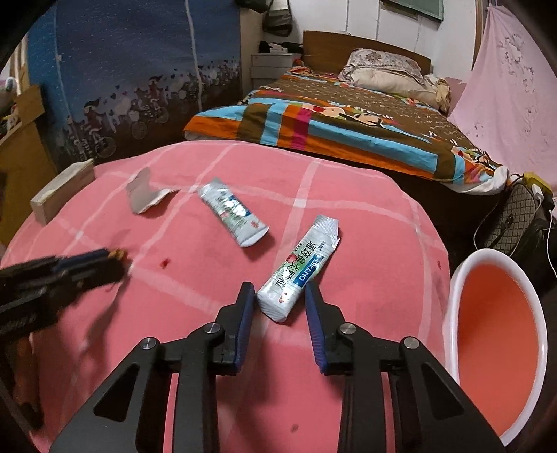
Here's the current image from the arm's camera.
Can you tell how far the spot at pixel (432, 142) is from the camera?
59.0 cm.

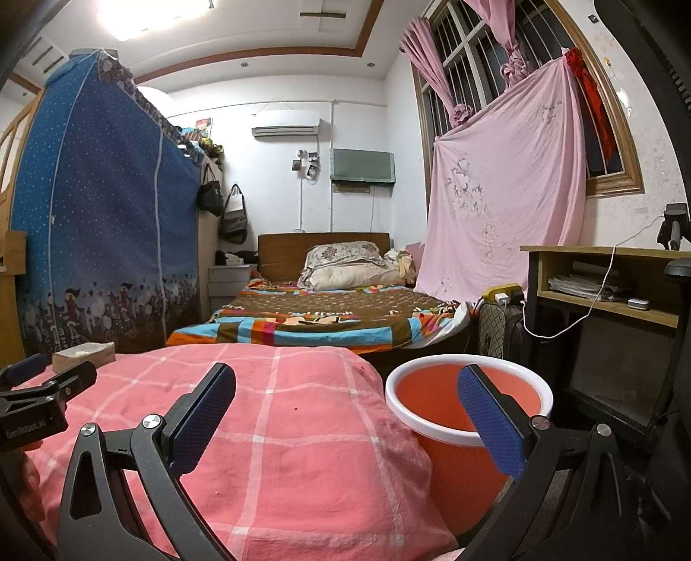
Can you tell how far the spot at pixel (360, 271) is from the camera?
227.8 cm.

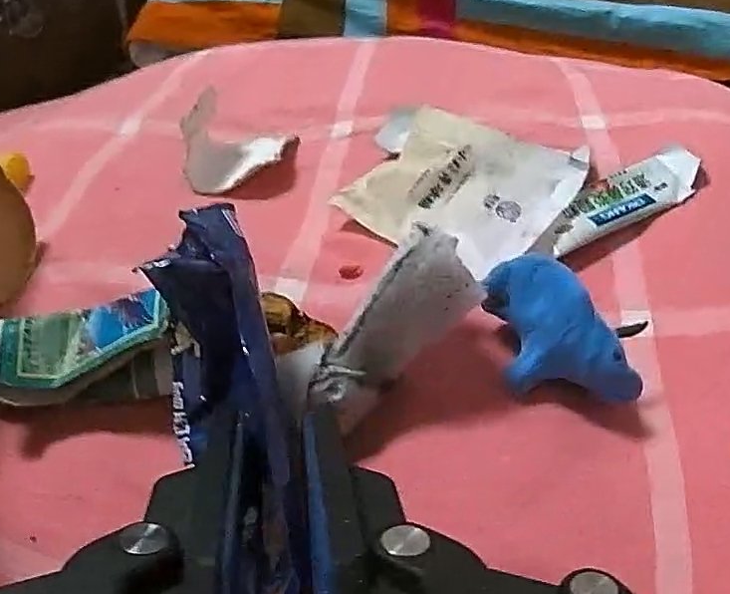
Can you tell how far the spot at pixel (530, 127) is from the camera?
22.9 cm.

